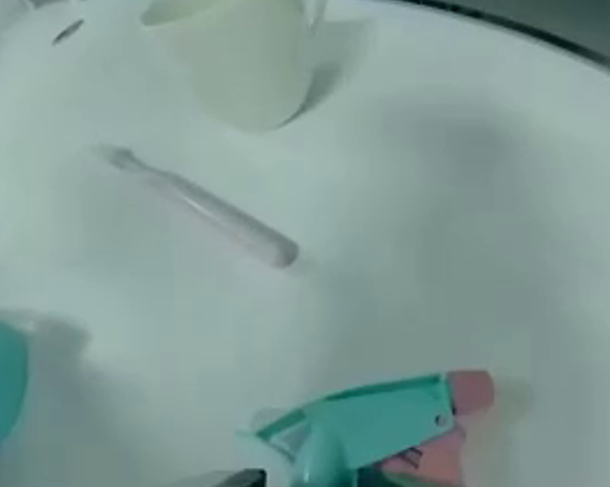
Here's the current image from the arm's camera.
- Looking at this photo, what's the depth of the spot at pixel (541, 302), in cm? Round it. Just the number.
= 12
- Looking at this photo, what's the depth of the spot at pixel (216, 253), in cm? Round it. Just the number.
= 17
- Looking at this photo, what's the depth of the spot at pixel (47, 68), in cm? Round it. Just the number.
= 44
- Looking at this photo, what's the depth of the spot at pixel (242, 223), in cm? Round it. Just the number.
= 17
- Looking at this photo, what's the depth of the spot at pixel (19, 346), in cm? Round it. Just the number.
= 18
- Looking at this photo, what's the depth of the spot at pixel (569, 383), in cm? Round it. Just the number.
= 10
